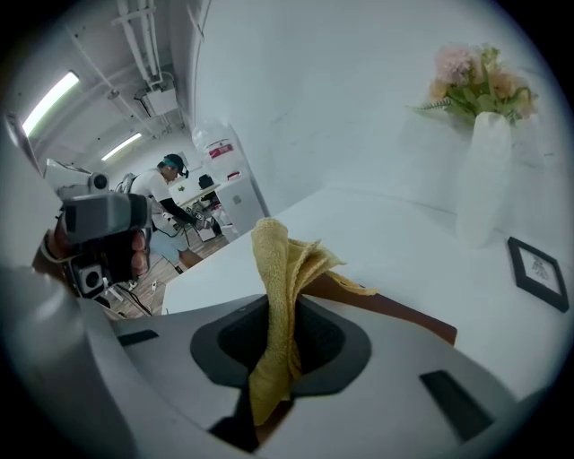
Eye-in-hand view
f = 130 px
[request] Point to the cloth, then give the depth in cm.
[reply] [273, 296], 8.8cm
